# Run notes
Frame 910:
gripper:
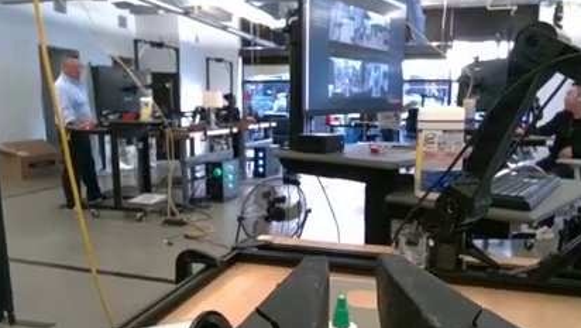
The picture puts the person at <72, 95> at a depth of 4.35 m.
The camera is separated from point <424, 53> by 4.54 m.
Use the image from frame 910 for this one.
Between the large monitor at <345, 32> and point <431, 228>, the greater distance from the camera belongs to the large monitor at <345, 32>.
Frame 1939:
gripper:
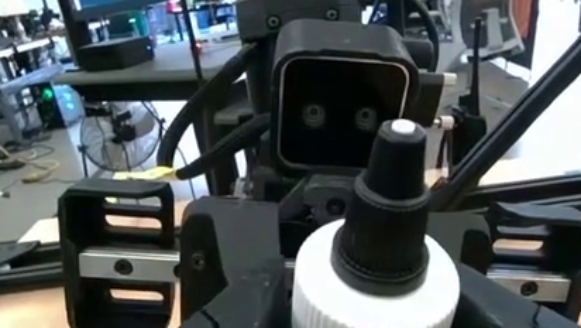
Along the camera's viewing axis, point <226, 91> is 0.23 m out.
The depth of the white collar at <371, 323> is 0.07 m.
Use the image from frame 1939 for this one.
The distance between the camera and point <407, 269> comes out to 0.07 m.
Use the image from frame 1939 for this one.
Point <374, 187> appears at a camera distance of 0.07 m.
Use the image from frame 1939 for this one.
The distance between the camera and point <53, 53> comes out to 4.46 m.
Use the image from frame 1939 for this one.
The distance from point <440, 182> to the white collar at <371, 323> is 0.44 m.
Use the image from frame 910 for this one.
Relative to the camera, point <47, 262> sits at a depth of 3.08 m.
